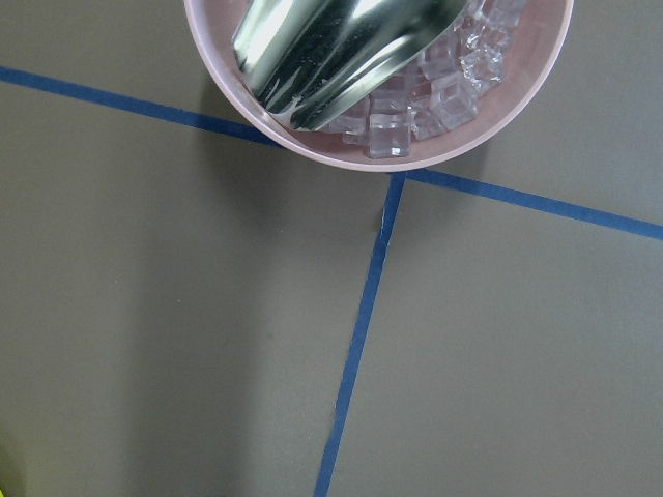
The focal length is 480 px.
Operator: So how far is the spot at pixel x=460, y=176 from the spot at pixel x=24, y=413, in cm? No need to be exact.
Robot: 36 cm
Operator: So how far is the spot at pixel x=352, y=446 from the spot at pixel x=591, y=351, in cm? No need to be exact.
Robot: 19 cm
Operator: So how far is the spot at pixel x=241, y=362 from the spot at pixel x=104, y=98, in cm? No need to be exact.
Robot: 21 cm
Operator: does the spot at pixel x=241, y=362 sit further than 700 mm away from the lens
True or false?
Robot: False
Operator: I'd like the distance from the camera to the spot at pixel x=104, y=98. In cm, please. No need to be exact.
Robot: 34 cm
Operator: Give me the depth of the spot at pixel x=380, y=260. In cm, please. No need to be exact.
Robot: 35 cm
